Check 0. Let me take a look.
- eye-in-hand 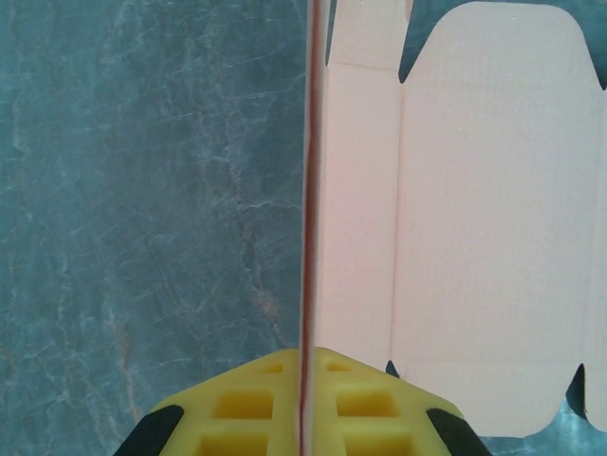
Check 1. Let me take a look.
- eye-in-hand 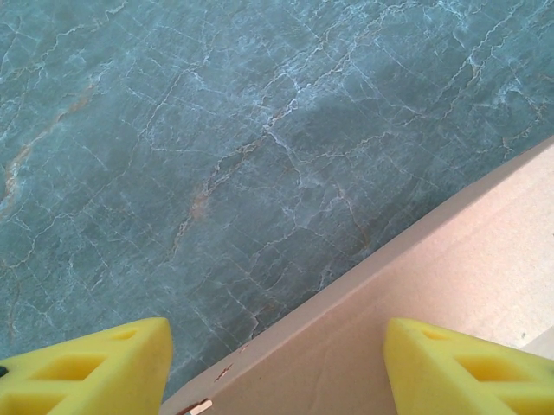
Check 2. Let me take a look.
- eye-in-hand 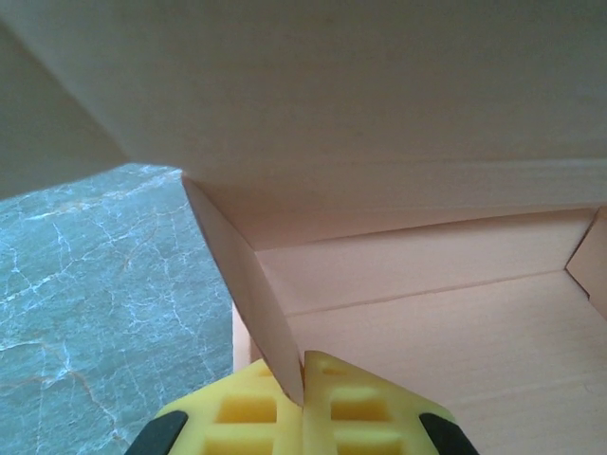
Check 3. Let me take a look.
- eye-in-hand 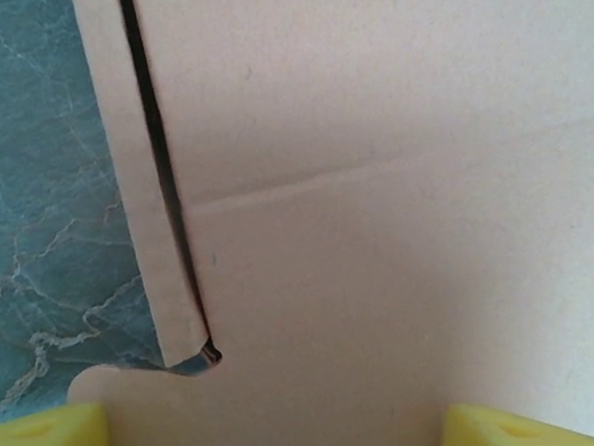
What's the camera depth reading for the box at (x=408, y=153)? It's 98 mm away.
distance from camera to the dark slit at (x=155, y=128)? It's 91 mm away.
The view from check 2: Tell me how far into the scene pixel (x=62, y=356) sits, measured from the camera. Close to 156 mm.
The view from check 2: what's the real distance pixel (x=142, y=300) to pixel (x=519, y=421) Around 162 mm.
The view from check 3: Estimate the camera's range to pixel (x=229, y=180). I'd estimate 92 mm.
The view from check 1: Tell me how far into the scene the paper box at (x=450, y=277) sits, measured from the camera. Around 95 mm.
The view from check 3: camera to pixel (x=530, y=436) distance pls Estimated at 78 mm.
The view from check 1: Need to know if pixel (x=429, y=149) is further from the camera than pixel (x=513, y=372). yes
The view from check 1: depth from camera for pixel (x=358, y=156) 208 mm.
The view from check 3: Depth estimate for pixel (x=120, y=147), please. About 93 mm from the camera.
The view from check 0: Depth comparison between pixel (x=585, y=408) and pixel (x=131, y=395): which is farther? Pixel (x=131, y=395) is more distant.
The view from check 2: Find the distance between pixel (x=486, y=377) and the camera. Estimated at 147 mm.
